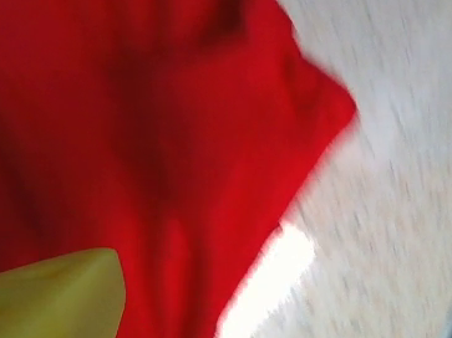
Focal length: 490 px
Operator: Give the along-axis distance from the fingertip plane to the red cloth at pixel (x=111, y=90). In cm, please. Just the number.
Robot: 8.9
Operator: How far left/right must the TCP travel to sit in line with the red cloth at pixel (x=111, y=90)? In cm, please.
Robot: left by 7.0
